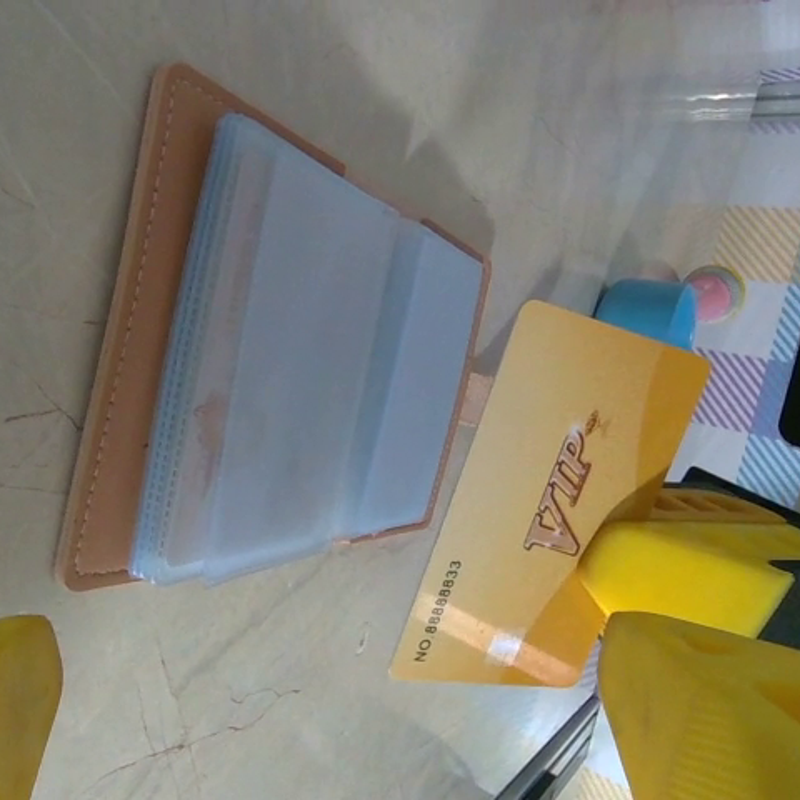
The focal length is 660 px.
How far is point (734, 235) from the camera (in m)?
0.778
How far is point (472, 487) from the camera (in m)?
0.135
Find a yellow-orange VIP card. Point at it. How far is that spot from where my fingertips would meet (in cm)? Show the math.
Where the fingertips would meet: at (327, 649), depth ≈ 9.3 cm
Yellow-orange VIP card: at (592, 400), depth ≈ 13.6 cm
Ahead = object depth - fingertip depth = 13.6 - 9.3 = 4.3 cm
Right of the fingertips ≈ 5.6 cm
Down from the fingertips ≈ -3.5 cm
Straight-line distance = √(ahead² + right² + down²) = √(4.3² + 5.6² + (-3.5)²) = 7.9 cm
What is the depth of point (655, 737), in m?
0.079
